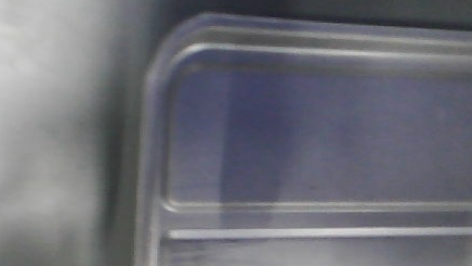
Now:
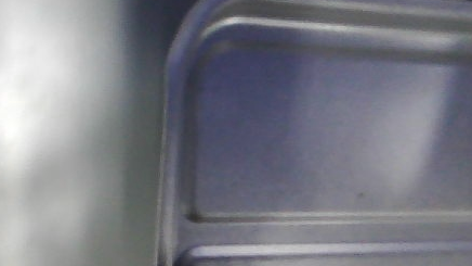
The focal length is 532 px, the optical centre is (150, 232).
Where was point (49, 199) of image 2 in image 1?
[36, 181]
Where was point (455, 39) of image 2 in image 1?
out of view
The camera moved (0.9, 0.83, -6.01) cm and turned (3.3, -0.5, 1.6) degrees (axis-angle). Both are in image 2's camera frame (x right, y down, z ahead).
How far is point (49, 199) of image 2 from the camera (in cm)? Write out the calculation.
In image 1: (36, 181)
Lens distortion: small
Without the rotation = (36, 181) rotated by (-3.3, 0.5, -1.6) degrees = (40, 215)
Shift in y = 215 − 199 = 16 px
Pixels from centre = 215 − 232 = -17 px
Depth = (focal length × move down − pixels from centre × move ahead) ÷ shift = (532 × 0.83 − (-17) × (-6.01)) ÷ 16 = (441.56 − 102.17) ÷ 16 = 339.39 ÷ 16 = 21.2 cm
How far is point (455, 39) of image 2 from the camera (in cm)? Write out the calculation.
In image 1: out of view, so can't triangulate
Estimated depth ≈ 12.3 cm
